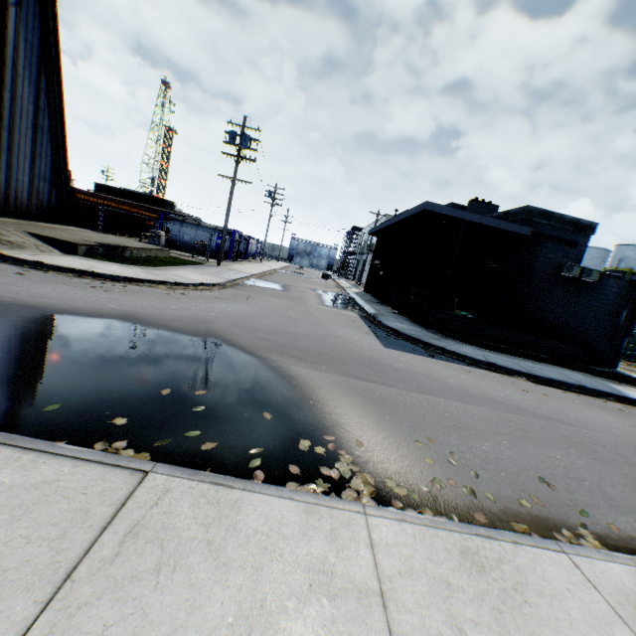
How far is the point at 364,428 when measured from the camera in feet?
15.4

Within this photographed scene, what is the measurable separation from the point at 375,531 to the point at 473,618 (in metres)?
0.79

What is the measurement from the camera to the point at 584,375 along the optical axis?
43.5 ft

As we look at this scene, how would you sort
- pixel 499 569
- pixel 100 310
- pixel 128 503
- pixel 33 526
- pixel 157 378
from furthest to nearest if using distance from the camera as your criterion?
pixel 100 310 > pixel 157 378 > pixel 499 569 > pixel 128 503 > pixel 33 526

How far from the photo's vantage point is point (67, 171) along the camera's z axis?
18.6 m

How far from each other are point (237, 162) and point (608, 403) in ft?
74.1

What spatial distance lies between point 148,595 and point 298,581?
88 centimetres

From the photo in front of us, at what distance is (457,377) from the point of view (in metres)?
8.88

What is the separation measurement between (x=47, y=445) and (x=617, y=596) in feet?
15.8

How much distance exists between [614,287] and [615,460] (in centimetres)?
1592

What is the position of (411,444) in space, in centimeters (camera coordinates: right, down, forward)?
(135, 182, 457)

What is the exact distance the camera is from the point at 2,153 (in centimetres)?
1510

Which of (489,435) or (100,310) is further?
(100,310)

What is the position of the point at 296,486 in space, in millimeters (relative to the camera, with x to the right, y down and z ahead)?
(-214, 1688, 3188)

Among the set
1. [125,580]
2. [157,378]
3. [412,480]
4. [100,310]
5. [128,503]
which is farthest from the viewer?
[100,310]

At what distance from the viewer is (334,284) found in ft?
119

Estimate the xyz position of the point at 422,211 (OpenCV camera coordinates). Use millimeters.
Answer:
(5435, -5538, 16484)

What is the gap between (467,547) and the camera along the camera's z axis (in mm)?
2684

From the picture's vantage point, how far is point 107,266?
11.8 m

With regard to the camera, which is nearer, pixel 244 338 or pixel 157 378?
pixel 157 378

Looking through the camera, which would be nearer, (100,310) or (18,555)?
(18,555)

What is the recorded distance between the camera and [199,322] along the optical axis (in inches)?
321

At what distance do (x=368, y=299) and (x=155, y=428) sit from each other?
2209 cm
